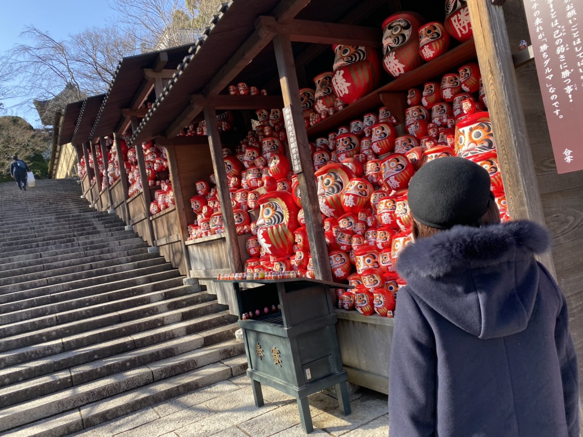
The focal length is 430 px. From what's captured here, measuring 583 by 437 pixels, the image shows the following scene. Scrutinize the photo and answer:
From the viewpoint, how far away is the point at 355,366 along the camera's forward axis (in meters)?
4.75

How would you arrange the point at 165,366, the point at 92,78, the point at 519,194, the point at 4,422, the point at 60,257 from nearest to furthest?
the point at 519,194
the point at 4,422
the point at 165,366
the point at 60,257
the point at 92,78

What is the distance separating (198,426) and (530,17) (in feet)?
15.4

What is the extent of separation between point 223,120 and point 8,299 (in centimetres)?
539

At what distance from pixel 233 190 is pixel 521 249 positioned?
6.36 meters

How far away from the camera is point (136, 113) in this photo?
35.3 ft

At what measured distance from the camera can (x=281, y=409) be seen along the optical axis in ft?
15.4

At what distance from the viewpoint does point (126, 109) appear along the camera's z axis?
10.8 meters

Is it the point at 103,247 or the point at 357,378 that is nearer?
the point at 357,378

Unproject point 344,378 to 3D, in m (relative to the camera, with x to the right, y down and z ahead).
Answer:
(0.53, 1.60, 4.30)

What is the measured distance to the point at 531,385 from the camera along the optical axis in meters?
1.35

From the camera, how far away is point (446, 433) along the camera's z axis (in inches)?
52.2

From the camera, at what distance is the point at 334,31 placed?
4812mm

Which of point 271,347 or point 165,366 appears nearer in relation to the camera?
point 271,347

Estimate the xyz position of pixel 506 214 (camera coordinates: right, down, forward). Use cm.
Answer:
(170, -3, 341)

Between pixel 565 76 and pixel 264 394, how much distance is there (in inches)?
175

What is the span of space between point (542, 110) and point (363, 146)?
265 cm

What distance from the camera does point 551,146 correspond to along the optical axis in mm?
2840

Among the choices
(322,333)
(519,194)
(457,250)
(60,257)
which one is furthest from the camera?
(60,257)

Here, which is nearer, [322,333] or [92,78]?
[322,333]

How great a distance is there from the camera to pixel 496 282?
4.26 ft

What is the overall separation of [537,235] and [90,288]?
890 centimetres

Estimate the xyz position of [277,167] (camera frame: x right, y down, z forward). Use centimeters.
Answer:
(-21, -79, 663)
